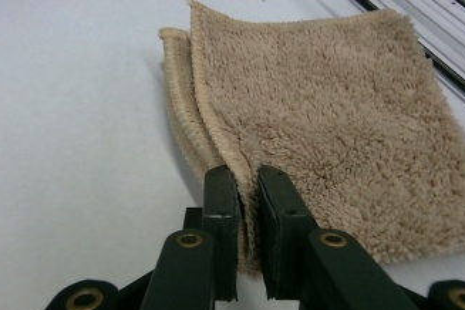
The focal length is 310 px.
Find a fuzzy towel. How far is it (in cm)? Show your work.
Location: (309, 97)
Edges: (178, 142), (453, 116)
Apparent span = sqrt((453 - 178)**2 + (142 - 116)**2) = 276 px
Physical span ~ 11.2 cm
Distance = focal length * physical span / apparent span = 310 * 11.2 / 276 = 12.6 cm
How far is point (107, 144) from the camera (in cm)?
13.8
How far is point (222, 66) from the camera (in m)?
0.133
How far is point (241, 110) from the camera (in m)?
0.118
